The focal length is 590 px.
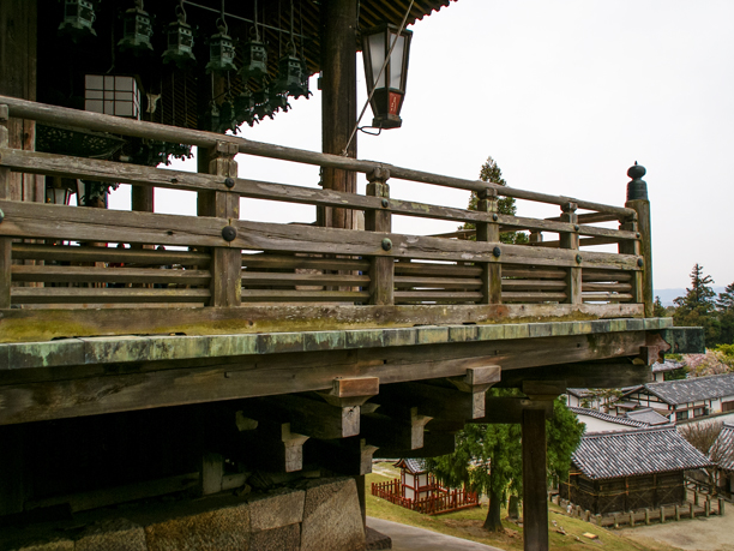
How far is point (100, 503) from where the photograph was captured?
529 centimetres

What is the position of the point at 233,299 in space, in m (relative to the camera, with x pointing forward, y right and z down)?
(3.63, -0.82, 0.15)

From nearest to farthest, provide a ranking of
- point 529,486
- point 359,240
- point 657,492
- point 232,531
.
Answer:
point 359,240
point 232,531
point 529,486
point 657,492

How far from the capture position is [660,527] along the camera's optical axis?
87.6 feet

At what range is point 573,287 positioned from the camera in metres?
5.73

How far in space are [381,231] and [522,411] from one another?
3.46 metres

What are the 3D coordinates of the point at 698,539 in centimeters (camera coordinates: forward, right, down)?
(2482, 1423, 1132)

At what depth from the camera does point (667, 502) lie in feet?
92.5

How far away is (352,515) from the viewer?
5.84 m

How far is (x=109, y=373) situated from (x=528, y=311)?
11.6 feet

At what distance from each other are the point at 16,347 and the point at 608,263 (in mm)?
5349

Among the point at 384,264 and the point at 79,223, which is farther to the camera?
the point at 384,264

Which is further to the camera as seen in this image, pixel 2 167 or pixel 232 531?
pixel 232 531

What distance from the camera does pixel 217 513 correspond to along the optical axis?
5047 mm

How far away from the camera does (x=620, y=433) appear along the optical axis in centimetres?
2999

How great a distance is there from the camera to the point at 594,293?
19.8 feet

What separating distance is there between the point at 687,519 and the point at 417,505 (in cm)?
1434

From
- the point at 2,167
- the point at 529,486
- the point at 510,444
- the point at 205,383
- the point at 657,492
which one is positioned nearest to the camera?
the point at 2,167

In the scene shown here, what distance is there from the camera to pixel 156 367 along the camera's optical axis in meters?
3.41

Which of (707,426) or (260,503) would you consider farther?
(707,426)

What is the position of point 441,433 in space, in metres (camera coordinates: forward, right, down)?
(7.11, 0.91, 1.93)

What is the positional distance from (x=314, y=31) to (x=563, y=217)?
4.69 m

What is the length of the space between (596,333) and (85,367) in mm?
4636
